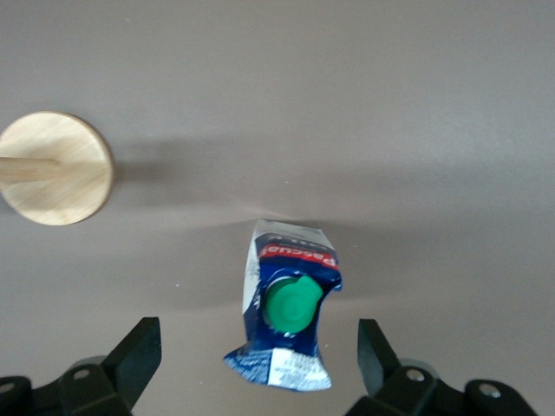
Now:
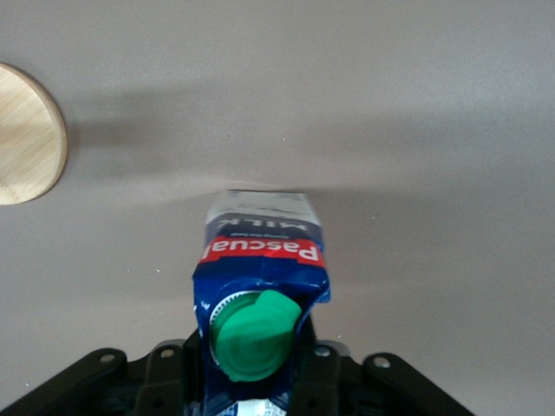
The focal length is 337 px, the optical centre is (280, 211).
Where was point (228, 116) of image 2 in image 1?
[244, 162]
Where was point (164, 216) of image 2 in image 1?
[187, 239]
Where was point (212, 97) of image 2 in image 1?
[232, 147]
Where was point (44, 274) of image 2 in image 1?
[79, 286]
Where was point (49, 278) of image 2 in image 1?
[83, 289]
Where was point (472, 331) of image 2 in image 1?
[436, 344]
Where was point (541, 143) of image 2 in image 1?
[483, 192]
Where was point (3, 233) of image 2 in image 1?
[49, 249]
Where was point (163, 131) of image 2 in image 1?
[192, 171]
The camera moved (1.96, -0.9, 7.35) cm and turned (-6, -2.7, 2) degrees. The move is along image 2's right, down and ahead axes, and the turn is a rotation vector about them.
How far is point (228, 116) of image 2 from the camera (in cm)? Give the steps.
Same point in image 1: (244, 162)
Lens distortion: small
Without the rotation = (244, 162) rotated by (6, 2.7, -2) degrees = (257, 127)
Parallax in x = 257 - 228 = 29 px
Pixels from centre = 257 - 280 = -23 px
Depth = (focal length * move right - pixels from centre * move ahead) / parallax = (337 * 1.96 - (-23) * 7.35) / 29 = (660.52 - (-169.05)) / 29 = 829.57 / 29 = 28.6 cm
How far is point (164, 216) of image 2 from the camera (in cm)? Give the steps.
Same point in image 1: (187, 239)
Lens distortion: small
Without the rotation = (187, 239) rotated by (6, 2.7, -2) degrees = (205, 206)
Parallax in x = 205 - 164 = 41 px
Pixels from centre = 205 - 280 = -75 px
Depth = (focal length * move right - pixels from centre * move ahead) / parallax = (337 * 1.96 - (-75) * 7.35) / 41 = (660.52 - (-551.25)) / 41 = 1211.77 / 41 = 29.6 cm
